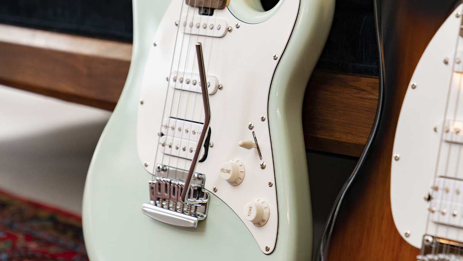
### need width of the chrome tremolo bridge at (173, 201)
About 7.1 cm.

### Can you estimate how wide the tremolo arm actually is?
It's about 0.7 cm across.

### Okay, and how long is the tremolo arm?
I'd guess 18.8 cm.

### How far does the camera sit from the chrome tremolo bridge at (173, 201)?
Roughly 80.2 cm from the viewpoint.

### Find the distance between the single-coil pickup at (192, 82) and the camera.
Looks like 81.5 cm.

